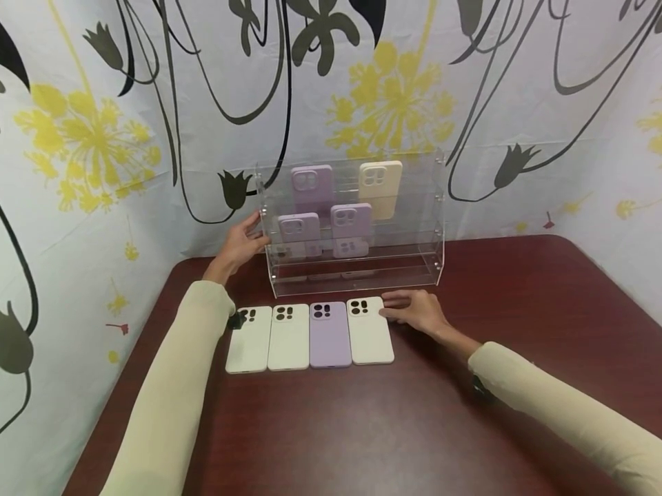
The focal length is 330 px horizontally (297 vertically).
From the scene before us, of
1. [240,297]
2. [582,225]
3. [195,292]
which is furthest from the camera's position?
[582,225]

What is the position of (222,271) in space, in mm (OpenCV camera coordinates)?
(-181, 43, 541)

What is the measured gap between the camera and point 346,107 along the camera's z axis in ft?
2.00

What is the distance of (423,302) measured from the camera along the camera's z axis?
59.4cm

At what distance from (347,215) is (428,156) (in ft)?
0.72

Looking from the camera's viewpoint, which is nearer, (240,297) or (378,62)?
(378,62)

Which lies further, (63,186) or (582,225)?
(582,225)

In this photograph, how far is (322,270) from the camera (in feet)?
2.56

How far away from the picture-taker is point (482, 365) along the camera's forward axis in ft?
1.56

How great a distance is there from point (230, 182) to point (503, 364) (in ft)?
1.96

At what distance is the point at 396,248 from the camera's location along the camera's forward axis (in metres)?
0.84

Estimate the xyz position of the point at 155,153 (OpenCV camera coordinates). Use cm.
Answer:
(-35.8, -21.3, 65.4)

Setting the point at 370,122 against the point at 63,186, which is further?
the point at 370,122

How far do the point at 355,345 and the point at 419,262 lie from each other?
0.29 meters

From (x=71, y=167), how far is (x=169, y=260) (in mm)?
331

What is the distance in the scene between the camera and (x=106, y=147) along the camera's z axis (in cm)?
57.0

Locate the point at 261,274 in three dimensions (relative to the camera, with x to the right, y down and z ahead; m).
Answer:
(-0.163, 0.068, 0.766)

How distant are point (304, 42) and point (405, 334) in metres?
0.59

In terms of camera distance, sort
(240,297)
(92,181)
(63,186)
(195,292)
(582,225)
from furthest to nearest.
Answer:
(582,225), (240,297), (92,181), (63,186), (195,292)

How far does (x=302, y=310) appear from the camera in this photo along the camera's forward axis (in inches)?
26.85

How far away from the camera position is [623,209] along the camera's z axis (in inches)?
27.25

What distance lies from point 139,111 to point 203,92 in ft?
0.44

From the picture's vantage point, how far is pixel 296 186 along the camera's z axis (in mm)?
605
